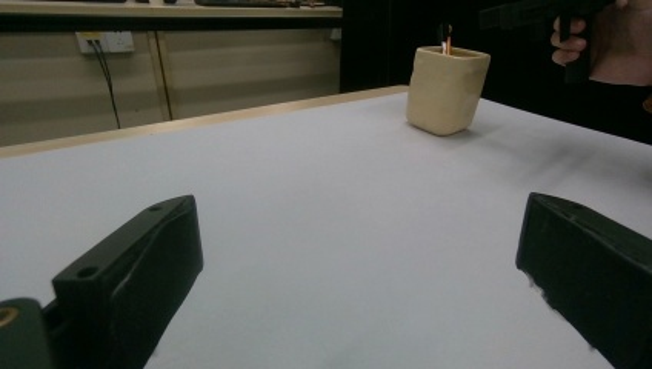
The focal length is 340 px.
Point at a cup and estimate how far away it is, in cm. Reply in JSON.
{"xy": [448, 88], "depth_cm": 44.3}
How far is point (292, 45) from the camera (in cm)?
168.4
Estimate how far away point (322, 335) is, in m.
0.197
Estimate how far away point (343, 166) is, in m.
0.384
